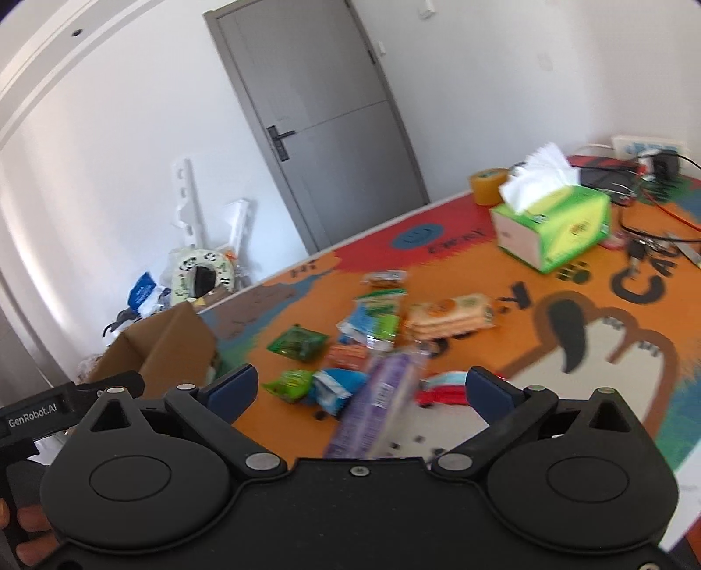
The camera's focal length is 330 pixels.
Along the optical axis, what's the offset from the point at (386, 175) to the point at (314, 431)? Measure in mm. That's about -1693 mm.
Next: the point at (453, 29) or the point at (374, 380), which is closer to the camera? the point at (374, 380)
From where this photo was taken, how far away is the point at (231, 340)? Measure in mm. Close to 468 mm.
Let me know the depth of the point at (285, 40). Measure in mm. It's about 1483 mm away.
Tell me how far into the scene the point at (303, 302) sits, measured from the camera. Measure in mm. 488 mm from the camera.
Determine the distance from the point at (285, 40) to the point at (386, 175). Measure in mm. roughly 1075 mm
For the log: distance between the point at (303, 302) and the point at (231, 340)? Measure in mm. About 127 mm, straight-line.
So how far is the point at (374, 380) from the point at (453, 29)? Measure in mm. I get 1207 mm.
